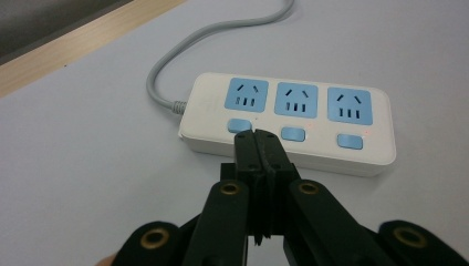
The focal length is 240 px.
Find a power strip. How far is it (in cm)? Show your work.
Position in the image: (330, 120)
Edge pixels: (185, 113), (393, 134)
Size in pixels = sqrt((393 - 185)^2 + (134 - 113)^2) = 209 px
Real size ≈ 16.6 cm
Depth = focal length * real size / size in pixels = 240 * 16.6 / 209 = 19.1 cm
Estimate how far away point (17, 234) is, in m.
0.20
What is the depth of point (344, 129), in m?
0.18
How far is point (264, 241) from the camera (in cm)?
18.1
